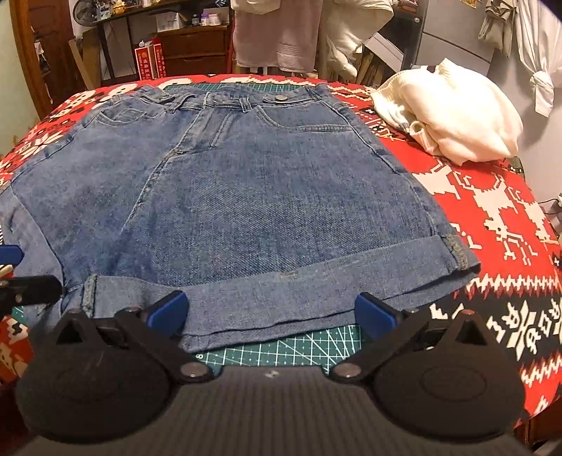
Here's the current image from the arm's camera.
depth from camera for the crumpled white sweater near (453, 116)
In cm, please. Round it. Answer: Depth: 24 cm.
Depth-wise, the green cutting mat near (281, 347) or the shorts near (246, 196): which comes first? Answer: The green cutting mat, it seems.
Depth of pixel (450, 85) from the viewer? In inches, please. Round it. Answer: About 9 in from the camera.
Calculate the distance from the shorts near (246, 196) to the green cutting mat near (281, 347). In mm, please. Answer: Best guess: 114 mm.
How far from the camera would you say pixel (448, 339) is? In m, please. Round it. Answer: 0.06 m or so.
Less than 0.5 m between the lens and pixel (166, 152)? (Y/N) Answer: Y
